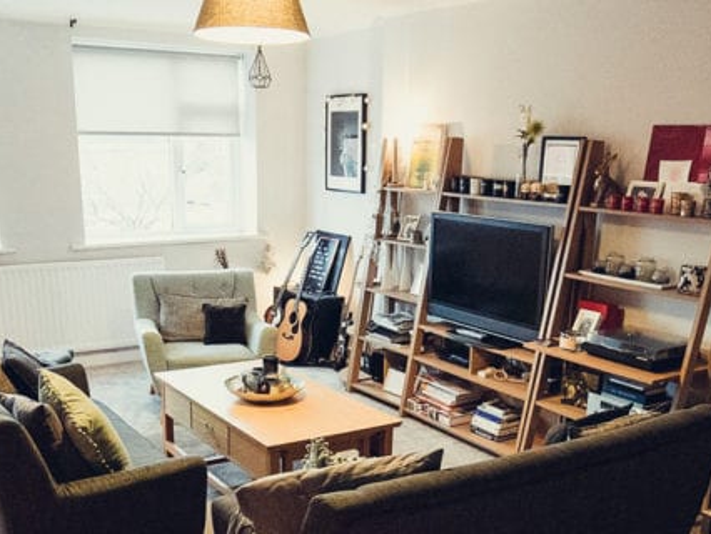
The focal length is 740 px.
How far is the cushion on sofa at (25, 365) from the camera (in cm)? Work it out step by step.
Endpoints: (3, 340), (36, 399)
Physical size: about 25.7 cm
Apparent size = sqrt((36 - 3)^2 + (399 - 340)^2) = 68 px
Distance = focal length * physical size / apparent size = 740 * 25.7 / 68 = 279.7 cm
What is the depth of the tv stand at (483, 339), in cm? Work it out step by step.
Endpoints: (453, 329), (519, 347)
Physical size: about 34.6 cm
Apparent size = sqrt((519 - 453)^2 + (347 - 329)^2) = 68 px
Distance = focal length * physical size / apparent size = 740 * 34.6 / 68 = 376.5 cm
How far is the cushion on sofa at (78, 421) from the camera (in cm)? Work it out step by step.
Endpoints: (50, 369), (110, 473)
Physical size: about 38.0 cm
Apparent size = sqrt((110 - 50)^2 + (473 - 369)^2) = 120 px
Distance = focal length * physical size / apparent size = 740 * 38.0 / 120 = 234.3 cm
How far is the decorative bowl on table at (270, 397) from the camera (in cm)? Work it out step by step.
Endpoints: (224, 386), (304, 389)
Physical size: about 33.2 cm
Apparent size = sqrt((304 - 224)^2 + (389 - 386)^2) = 80 px
Distance = focal length * physical size / apparent size = 740 * 33.2 / 80 = 307.1 cm
